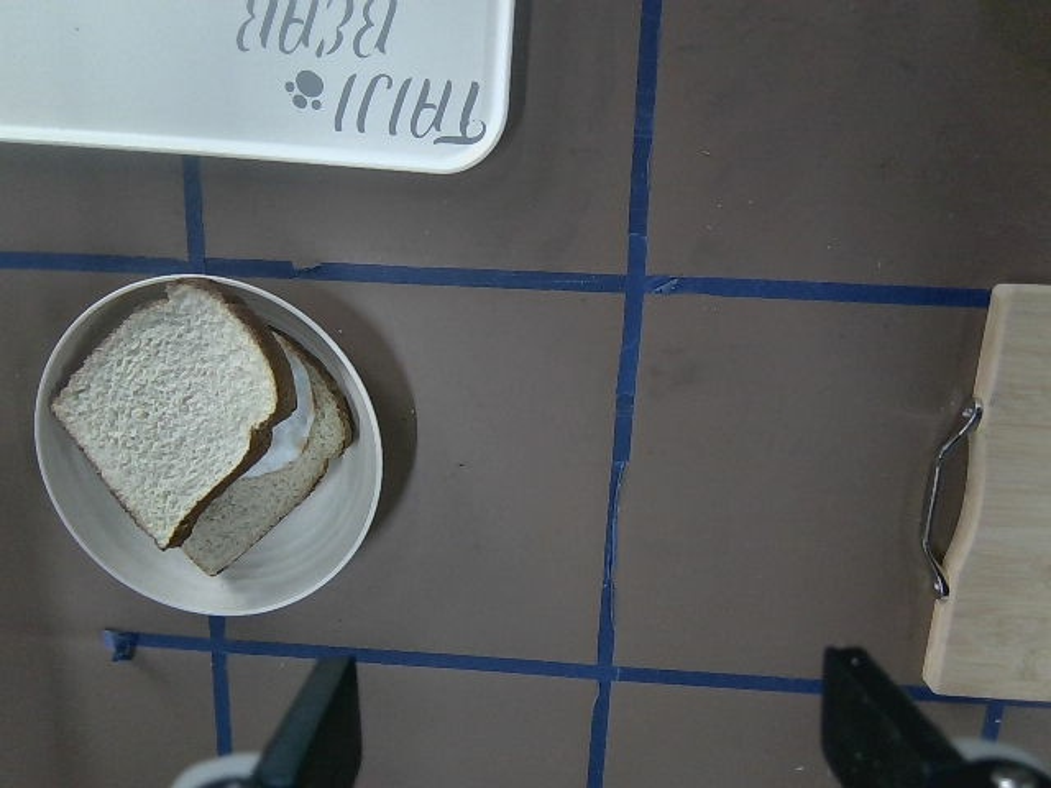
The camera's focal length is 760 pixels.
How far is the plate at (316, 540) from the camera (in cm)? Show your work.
Physical span ≈ 20.0 cm
Edge pixels: (80, 316), (335, 572)
Span in pixels = √((335 − 80)² + (572 − 316)²) = 361 px
Distance from the camera = focal length × physical span / span in pixels = 760 × 20.0 / 361 = 42.1 cm
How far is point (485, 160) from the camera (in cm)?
40.6
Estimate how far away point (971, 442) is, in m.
0.418
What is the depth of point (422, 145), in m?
0.405
